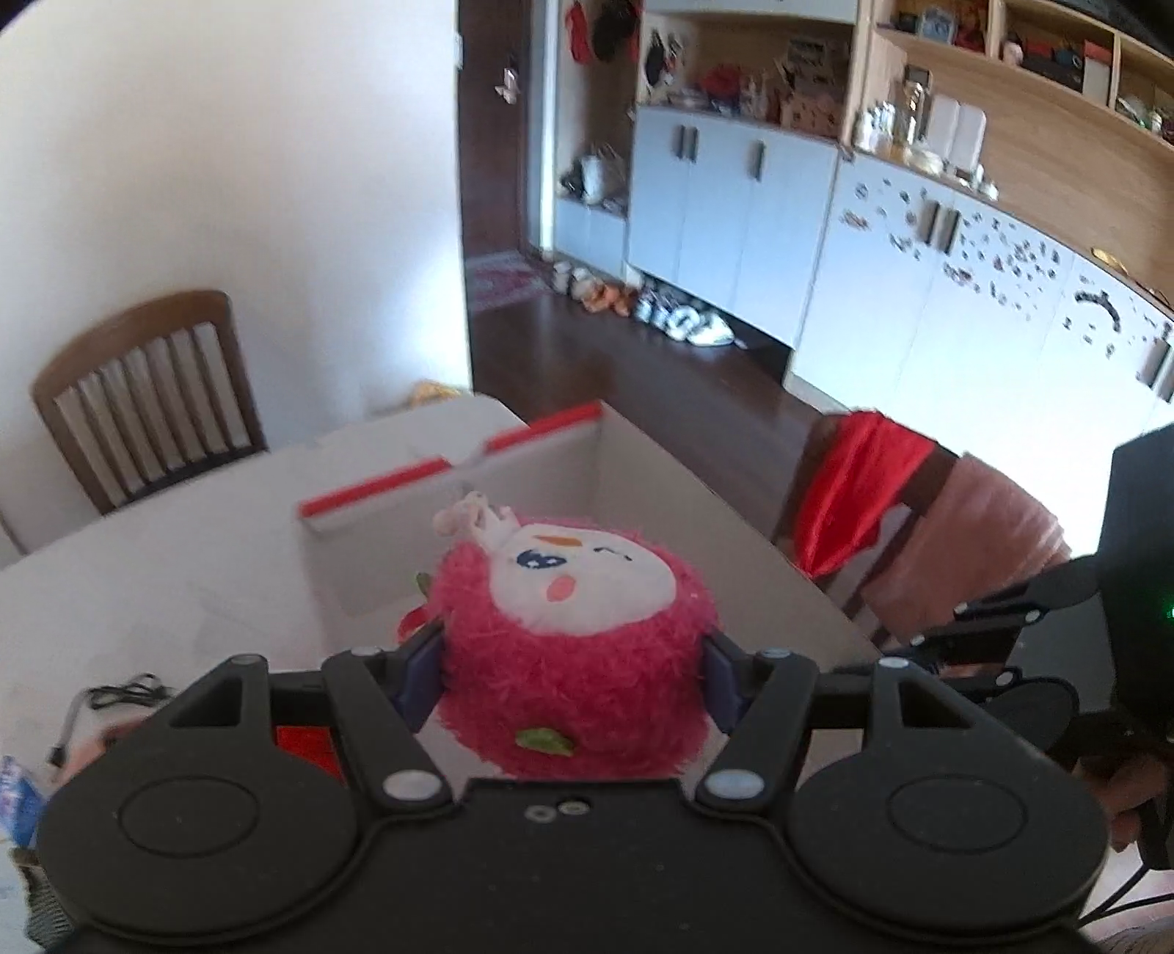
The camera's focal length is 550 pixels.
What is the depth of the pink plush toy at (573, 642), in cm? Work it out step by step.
Physical size ~ 5.8 cm
Edges: (446, 631), (700, 653)
Apparent size = sqrt((700 - 446)**2 + (653 - 631)**2) = 255 px
Depth = focal length * physical size / apparent size = 550 * 5.8 / 255 = 12.5 cm
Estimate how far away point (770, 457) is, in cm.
169.3
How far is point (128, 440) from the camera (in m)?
0.81
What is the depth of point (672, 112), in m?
1.79
